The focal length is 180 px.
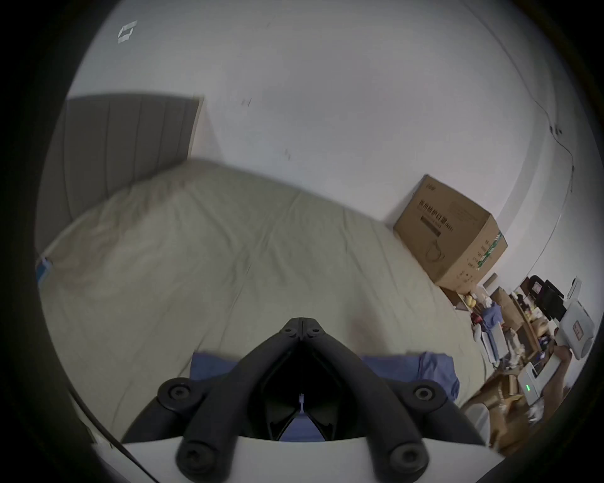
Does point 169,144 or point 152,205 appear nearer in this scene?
point 152,205

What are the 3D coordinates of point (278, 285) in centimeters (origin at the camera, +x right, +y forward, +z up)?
(-5.2, 38.3, -9.6)

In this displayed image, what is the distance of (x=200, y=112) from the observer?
0.718 metres

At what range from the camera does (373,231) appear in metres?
0.941

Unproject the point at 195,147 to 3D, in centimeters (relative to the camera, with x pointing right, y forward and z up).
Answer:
(-62.8, 83.5, 55.9)

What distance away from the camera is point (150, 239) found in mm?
313

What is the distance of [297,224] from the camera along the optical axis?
0.638 meters

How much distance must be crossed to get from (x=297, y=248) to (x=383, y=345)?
1.158 ft

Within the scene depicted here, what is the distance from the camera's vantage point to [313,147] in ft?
2.983

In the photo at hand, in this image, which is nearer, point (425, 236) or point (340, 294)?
point (340, 294)

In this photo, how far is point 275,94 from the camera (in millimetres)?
721

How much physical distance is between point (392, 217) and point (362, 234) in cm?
55.5

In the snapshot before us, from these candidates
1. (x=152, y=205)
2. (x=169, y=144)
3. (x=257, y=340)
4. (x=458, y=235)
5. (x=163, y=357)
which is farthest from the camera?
(x=458, y=235)

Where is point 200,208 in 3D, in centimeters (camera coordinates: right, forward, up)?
(-31.0, 48.2, 10.1)

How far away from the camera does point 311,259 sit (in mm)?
505

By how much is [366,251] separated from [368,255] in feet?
0.092

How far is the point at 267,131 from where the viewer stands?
84.2 cm

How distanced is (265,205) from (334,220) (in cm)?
32.7

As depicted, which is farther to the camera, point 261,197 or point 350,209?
point 350,209

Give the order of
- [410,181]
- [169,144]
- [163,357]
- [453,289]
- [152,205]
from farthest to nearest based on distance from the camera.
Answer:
[410,181] > [453,289] > [169,144] > [152,205] > [163,357]

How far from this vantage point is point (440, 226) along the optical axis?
83.3cm

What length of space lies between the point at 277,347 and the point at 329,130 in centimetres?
104.0

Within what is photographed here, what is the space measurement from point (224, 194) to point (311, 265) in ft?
1.357
